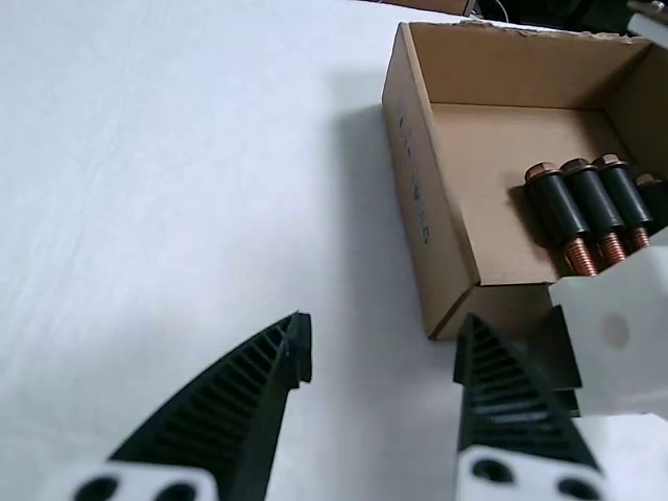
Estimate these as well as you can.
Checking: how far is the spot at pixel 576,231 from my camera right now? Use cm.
21.9

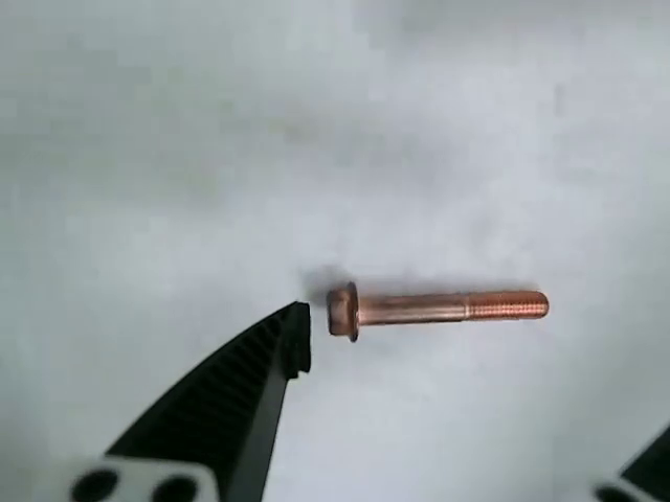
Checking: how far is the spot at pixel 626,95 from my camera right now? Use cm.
13.0

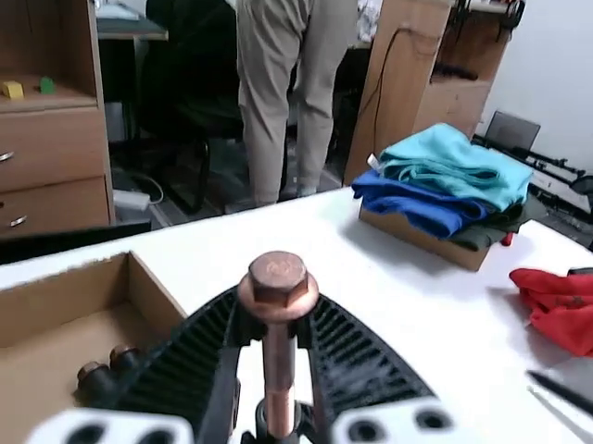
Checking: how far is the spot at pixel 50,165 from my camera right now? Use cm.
92.5

